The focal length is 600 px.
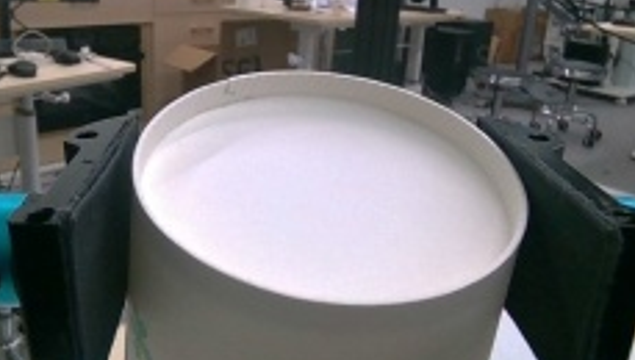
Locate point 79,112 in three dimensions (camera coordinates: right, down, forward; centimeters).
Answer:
(-108.5, -30.8, 262.2)

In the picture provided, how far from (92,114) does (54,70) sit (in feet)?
3.985

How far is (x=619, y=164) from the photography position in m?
3.193

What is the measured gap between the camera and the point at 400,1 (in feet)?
4.769

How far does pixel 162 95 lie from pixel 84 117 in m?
0.401

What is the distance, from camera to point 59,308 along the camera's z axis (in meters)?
0.070

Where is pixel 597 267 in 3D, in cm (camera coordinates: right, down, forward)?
(3.3, 1.0, 7.5)

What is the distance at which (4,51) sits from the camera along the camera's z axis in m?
1.607

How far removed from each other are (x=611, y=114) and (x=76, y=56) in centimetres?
375.9

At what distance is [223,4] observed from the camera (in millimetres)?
3010

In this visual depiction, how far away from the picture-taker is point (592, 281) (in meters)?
0.076

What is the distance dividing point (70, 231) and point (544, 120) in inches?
155.13

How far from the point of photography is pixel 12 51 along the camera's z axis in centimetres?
160.6

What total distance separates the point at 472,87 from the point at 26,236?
4209mm

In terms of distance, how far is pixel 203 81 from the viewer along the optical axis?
261.5 centimetres

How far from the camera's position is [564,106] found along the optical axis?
12.726 feet

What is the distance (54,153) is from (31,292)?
275.1cm

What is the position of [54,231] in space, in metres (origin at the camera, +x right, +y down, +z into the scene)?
(-0.030, 0.006, 0.066)
